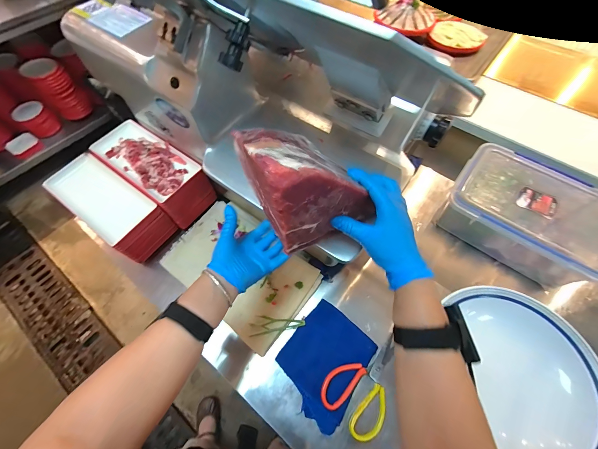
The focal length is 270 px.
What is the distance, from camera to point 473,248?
2.144 ft

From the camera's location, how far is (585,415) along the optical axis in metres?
0.420

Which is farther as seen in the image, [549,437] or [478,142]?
[478,142]

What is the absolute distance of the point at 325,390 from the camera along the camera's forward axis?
49.6 cm

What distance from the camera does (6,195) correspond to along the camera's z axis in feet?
5.225

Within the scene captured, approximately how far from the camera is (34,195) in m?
1.634

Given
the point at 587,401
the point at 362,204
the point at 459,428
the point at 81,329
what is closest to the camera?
the point at 459,428

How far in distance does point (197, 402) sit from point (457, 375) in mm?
1223

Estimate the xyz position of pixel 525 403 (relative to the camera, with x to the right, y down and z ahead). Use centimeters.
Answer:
(38.3, 30.2, 45.1)

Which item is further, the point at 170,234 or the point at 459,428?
the point at 170,234

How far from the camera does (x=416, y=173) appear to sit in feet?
2.464

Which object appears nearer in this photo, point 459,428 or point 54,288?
point 459,428

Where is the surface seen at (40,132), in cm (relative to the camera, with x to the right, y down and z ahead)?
(-154.6, -55.0, 159.6)

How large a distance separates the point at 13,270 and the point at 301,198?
189.0 cm

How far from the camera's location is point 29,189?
162.8cm

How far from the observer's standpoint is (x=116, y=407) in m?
0.275

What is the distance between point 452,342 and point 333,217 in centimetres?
20.1

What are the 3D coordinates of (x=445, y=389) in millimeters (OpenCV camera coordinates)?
(152, 171, 277)

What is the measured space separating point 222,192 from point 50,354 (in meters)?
1.292

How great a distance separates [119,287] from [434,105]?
1.537 metres

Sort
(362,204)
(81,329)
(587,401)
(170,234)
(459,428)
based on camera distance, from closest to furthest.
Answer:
(459,428)
(362,204)
(587,401)
(170,234)
(81,329)

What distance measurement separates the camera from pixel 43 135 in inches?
63.40

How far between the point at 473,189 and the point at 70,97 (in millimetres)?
2088
